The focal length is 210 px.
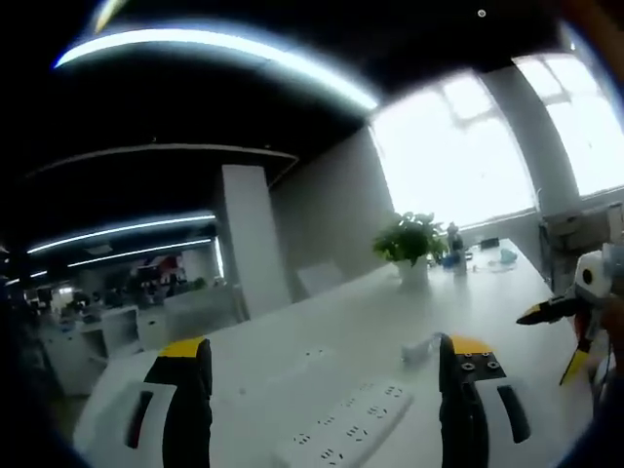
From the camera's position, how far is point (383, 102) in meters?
2.019

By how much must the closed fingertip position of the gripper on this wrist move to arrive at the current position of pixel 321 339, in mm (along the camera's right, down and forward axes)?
(4, 228, 445)

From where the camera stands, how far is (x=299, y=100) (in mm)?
1896

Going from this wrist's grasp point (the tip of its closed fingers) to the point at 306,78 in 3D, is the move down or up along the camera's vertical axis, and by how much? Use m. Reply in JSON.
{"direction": "up", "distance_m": 1.746}

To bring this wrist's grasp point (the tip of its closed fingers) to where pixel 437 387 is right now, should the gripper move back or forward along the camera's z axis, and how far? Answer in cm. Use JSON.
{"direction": "forward", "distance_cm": 10.6}

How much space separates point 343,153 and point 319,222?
112.8cm

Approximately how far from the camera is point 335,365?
15.94 inches

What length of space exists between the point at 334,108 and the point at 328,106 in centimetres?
10.1

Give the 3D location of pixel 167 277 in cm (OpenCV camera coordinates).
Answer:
(-330.6, 67.6, 351.4)

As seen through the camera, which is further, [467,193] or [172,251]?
[172,251]

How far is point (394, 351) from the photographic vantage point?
1.291 ft

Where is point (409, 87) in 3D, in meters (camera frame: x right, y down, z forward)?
(1.062, -1.909, 1.763)

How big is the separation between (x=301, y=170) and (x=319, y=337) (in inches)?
123.55

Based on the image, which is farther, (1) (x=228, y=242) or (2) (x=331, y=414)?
(1) (x=228, y=242)

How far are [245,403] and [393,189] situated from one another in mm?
2402

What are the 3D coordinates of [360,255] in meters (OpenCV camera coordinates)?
(0.535, 0.135, 2.756)

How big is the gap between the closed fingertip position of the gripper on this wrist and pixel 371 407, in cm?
20.1

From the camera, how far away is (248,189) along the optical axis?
273.6 centimetres

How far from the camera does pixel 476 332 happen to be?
0.327 metres

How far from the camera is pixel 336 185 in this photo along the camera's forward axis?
2833 millimetres

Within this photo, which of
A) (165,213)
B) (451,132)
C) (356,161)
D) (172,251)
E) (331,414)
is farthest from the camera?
(172,251)

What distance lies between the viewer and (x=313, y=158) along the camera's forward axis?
3053mm

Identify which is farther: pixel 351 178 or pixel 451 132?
pixel 351 178

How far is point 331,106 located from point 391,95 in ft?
2.515

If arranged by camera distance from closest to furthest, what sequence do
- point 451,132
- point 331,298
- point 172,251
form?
point 331,298, point 451,132, point 172,251

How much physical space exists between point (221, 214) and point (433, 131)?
2898 millimetres

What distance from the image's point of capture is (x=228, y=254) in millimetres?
2649
